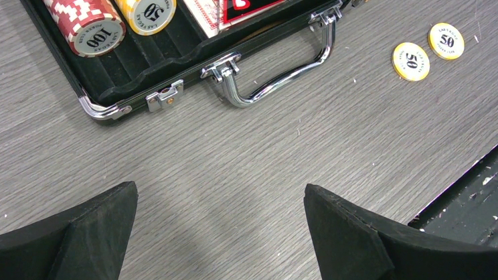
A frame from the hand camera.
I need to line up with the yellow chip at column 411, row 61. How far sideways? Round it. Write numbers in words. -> Eighteen centimetres to the right.
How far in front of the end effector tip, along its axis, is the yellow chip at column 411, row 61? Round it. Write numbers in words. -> Seventeen centimetres.
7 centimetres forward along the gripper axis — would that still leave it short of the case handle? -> Yes.
